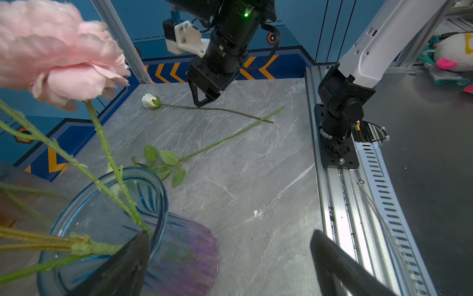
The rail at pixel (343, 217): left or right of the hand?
right
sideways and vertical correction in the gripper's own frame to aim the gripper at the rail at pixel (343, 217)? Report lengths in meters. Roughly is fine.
right: 0.21m, then down: 0.16m
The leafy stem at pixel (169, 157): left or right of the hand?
left
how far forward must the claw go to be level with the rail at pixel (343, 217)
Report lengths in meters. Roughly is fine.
approximately 0.15m
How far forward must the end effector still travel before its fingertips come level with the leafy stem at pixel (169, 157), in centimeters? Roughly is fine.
approximately 31cm
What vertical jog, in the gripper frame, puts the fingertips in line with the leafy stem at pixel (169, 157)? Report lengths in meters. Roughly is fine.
down: 0.13m
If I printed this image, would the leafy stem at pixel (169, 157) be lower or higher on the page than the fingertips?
higher
